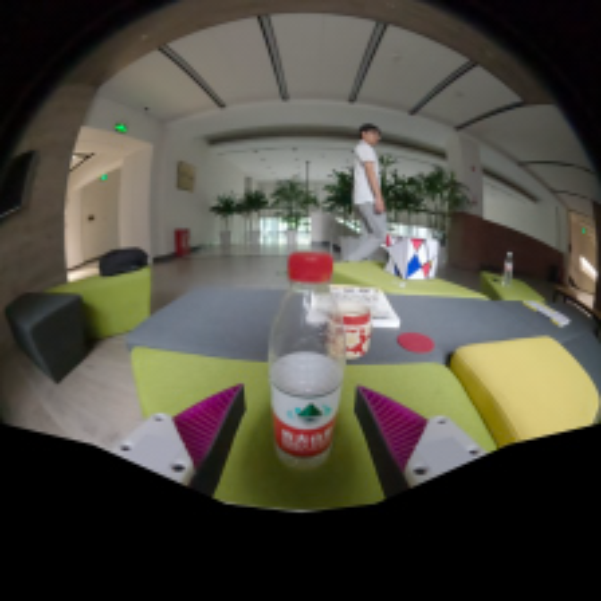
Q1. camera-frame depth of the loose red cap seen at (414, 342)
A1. 487 mm

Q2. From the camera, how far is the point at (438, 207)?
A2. 3893 mm

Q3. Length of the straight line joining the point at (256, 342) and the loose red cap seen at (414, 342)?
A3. 356 mm

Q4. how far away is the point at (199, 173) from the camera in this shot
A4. 5029 mm

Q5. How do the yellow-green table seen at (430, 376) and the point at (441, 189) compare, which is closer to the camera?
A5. the yellow-green table seen at (430, 376)

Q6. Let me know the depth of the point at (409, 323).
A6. 596 mm

